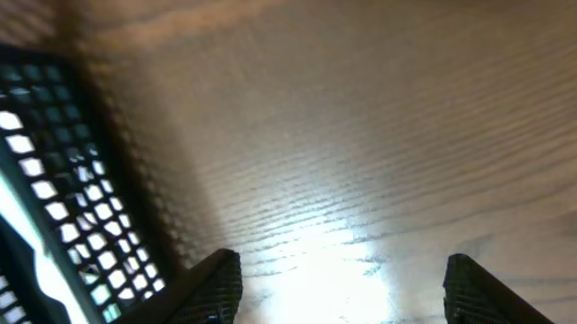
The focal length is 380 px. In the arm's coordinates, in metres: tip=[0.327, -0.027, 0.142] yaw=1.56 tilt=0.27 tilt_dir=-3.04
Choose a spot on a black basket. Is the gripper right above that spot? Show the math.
Black basket: at (47, 140)
Where the gripper would land: (349, 159)
Gap right in the image ≈ -0.157 m
Gap up in the image ≈ 0.019 m
Image right, in the arm's axes = (cos(yaw), sin(yaw)) = (cos(1.56), sin(1.56)) = (0.011, 1.000)
Image up, in the arm's axes = (-sin(yaw), cos(yaw)) = (-1.000, 0.011)
Move = gap right · image right + gap up · image up = -0.157 · (0.011, 1.000) + 0.019 · (-1.000, 0.011) = (-0.021, -0.157) m
Goal = tip + move = (0.327, -0.027) + (-0.021, -0.157) = (0.306, -0.184) m
Length of the move = √((-0.021)² + (-0.157)²) = 0.158 m
Lined up (within 0.02 m)? 0.158 ≥ 0.02, so no
